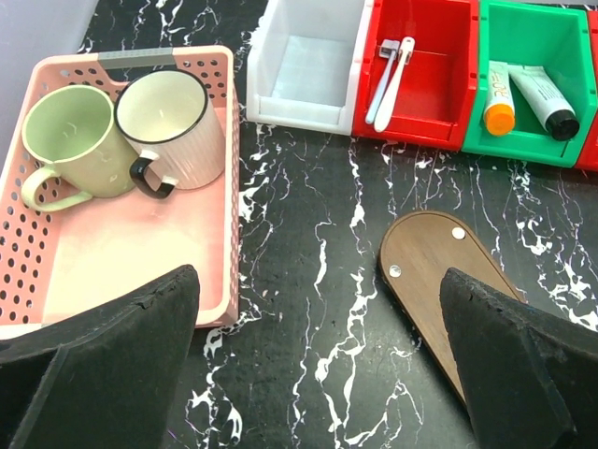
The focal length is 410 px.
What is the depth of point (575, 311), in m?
0.390
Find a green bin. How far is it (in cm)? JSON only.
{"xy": [532, 35], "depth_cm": 48.1}
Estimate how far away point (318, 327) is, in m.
0.386
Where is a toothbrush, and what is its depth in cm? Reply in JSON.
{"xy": [407, 42], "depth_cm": 50.7}
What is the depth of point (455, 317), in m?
0.132
